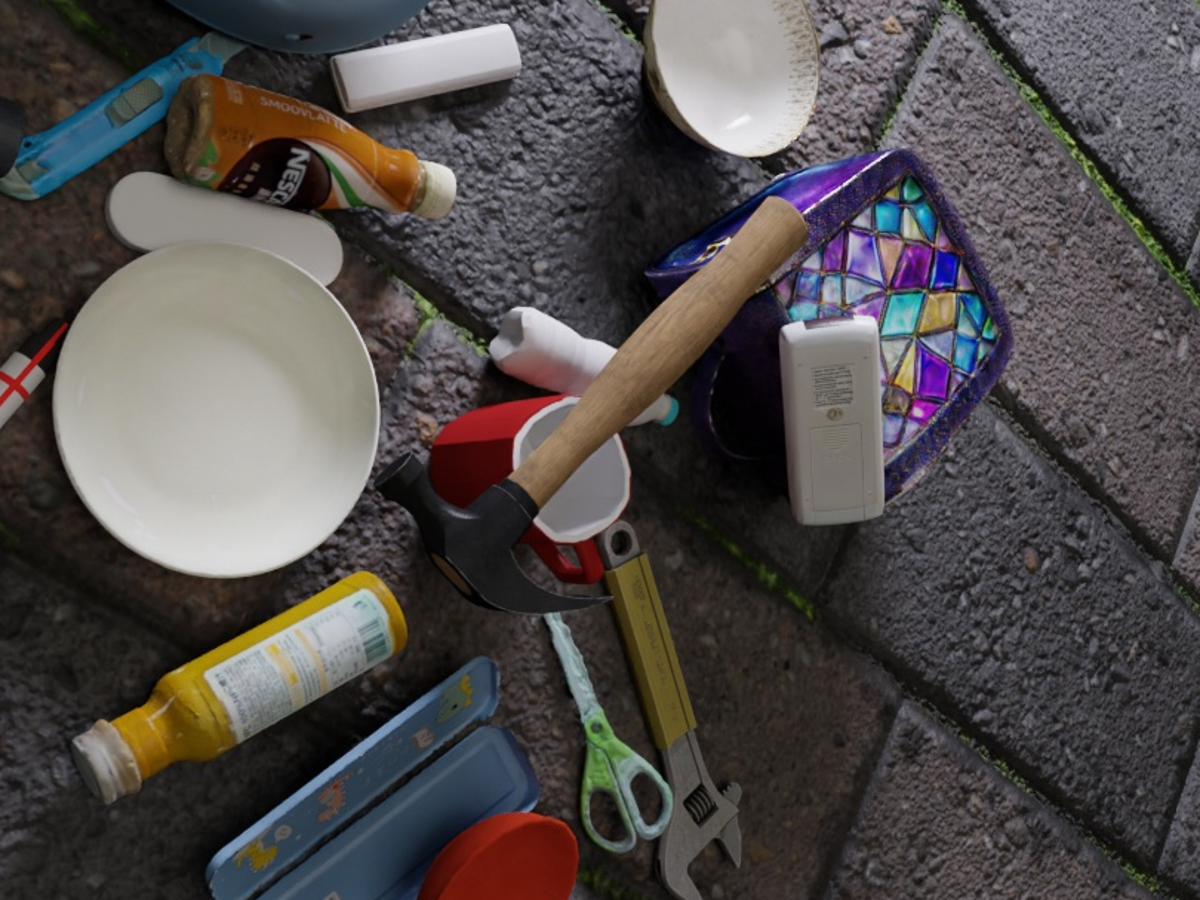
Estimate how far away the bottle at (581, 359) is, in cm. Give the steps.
Edges: (499, 329), (677, 417)
Physical span across the line of sight ~ 12.8 cm
Apparent span = sqrt((677 - 499)**2 + (417 - 329)**2) = 199 px
Focal length ~ 1360 px
Depth = focal length * physical span / apparent span = 1360 * 12.8 / 199 = 87.5 cm
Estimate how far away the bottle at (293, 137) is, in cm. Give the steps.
Edges: (166, 118), (457, 190)
Physical span across the line of sight ~ 17.0 cm
Apparent span = sqrt((457 - 166)**2 + (190 - 118)**2) = 300 px
Depth = focal length * physical span / apparent span = 1360 * 17.0 / 300 = 77.1 cm
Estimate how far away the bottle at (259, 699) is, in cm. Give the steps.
Edges: (81, 778), (396, 600)
Physical span across the line of sight ~ 19.7 cm
Apparent span = sqrt((396 - 81)**2 + (778 - 600)**2) = 362 px
Depth = focal length * physical span / apparent span = 1360 * 19.7 / 362 = 74.0 cm
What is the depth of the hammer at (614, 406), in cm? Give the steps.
Edges: (393, 502), (801, 214)
Physical span across the line of sight ~ 28.3 cm
Apparent span = sqrt((801 - 393)**2 + (502 - 214)**2) = 499 px
Depth = focal length * physical span / apparent span = 1360 * 28.3 / 499 = 77.1 cm
